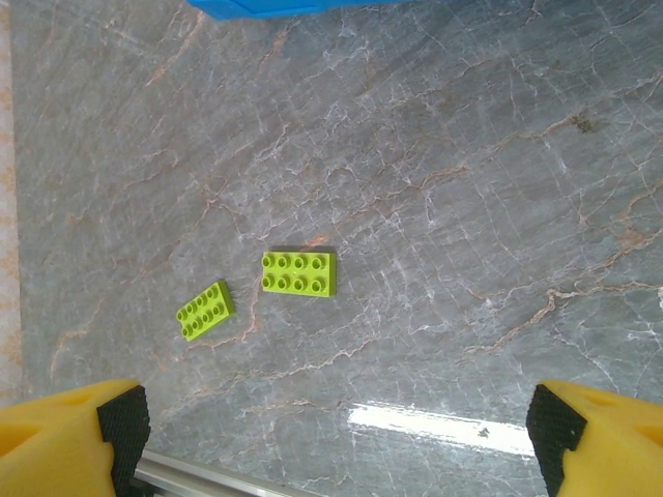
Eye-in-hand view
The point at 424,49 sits 0.26 meters from the camera.
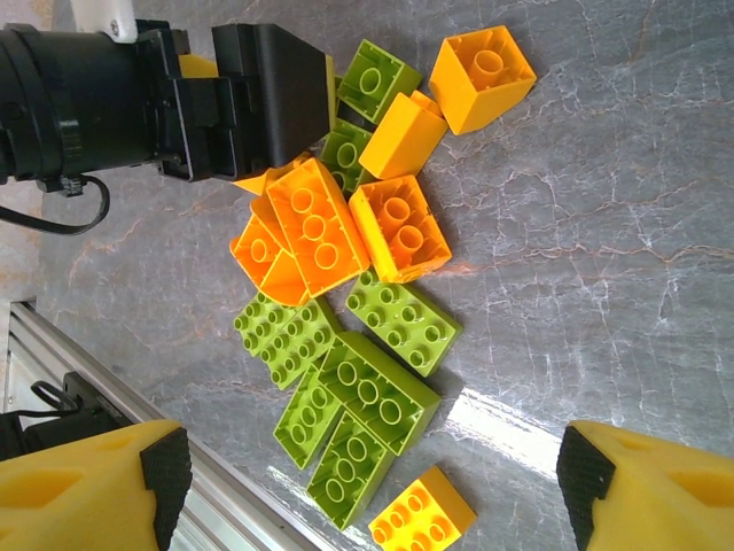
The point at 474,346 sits 0.22 meters from the camera.
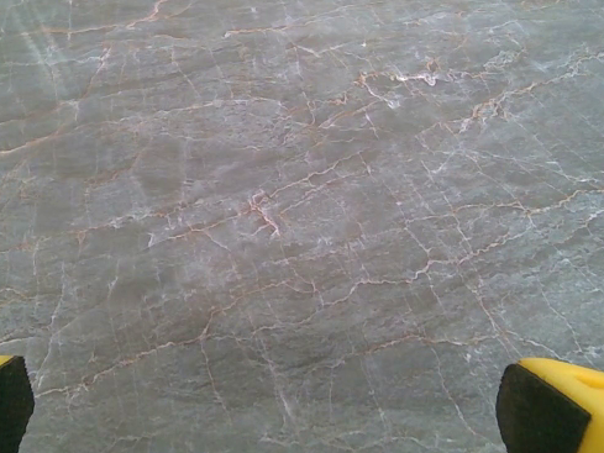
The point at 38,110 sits 0.23 meters from the camera.
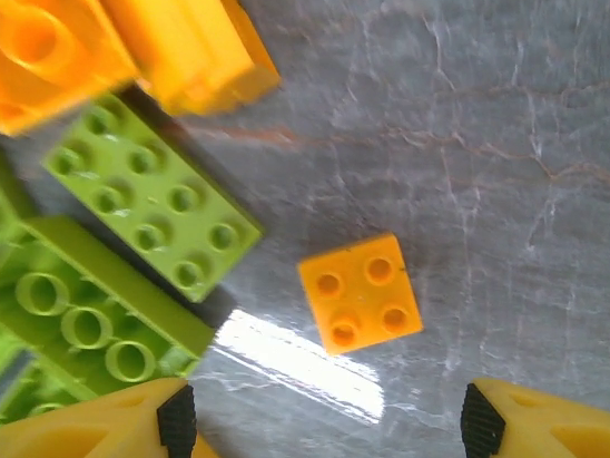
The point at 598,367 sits 0.14 meters from the camera.
